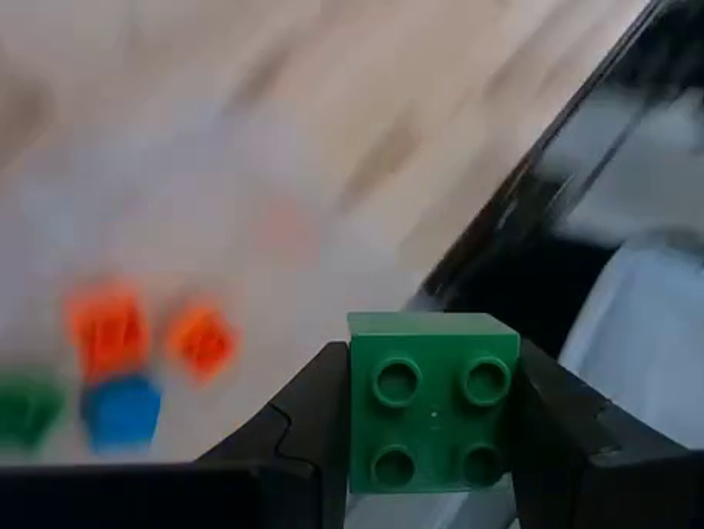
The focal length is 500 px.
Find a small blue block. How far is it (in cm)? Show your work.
Position in the image: (120, 403)
Endpoints: (119, 378), (125, 446)
Apparent size = sqrt((125 - 119)^2 + (446 - 378)^2) = 68 px
Real size: about 3.8 cm
Distance from the camera = focal length * real size / apparent size = 500 * 3.8 / 68 = 27.9 cm
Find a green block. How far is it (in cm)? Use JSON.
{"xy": [16, 403], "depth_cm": 24.9}
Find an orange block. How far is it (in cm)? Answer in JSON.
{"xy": [108, 323], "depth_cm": 26.7}
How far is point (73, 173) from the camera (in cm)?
23.3
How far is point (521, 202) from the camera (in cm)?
48.0
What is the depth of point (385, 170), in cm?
36.6
